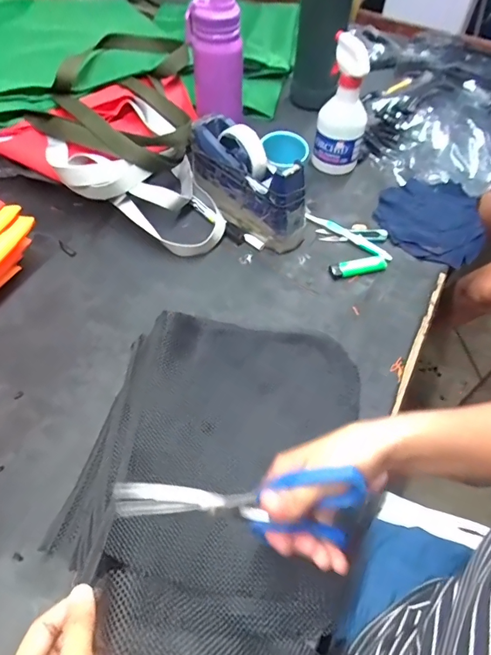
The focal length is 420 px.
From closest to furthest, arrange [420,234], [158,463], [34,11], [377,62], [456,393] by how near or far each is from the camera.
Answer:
[158,463], [420,234], [34,11], [377,62], [456,393]

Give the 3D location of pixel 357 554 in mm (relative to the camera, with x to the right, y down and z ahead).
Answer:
(120, 244, 452)

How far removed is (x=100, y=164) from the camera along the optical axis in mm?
602

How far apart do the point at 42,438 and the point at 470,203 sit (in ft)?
2.287

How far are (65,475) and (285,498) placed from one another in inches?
9.95

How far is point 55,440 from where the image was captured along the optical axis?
0.444 meters

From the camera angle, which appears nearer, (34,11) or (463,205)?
(463,205)

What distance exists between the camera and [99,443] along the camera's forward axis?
0.436 metres

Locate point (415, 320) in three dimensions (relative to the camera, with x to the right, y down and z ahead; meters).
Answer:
(0.222, -0.009, 0.548)

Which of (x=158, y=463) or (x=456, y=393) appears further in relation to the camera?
(x=456, y=393)

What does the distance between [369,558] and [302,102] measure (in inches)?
30.52

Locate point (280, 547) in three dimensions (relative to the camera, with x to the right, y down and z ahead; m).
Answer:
(0.026, 0.166, 0.317)

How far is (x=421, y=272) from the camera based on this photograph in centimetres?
59.7

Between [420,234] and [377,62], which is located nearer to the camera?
[420,234]

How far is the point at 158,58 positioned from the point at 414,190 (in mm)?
497

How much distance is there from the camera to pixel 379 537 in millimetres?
472

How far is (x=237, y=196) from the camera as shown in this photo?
1.985ft

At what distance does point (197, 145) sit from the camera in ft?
2.012

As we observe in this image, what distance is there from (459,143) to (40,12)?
34.11 inches

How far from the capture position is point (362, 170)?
737mm

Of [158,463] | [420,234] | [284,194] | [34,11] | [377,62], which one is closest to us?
[158,463]

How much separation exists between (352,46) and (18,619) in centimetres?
75.8

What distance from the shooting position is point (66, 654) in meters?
0.261
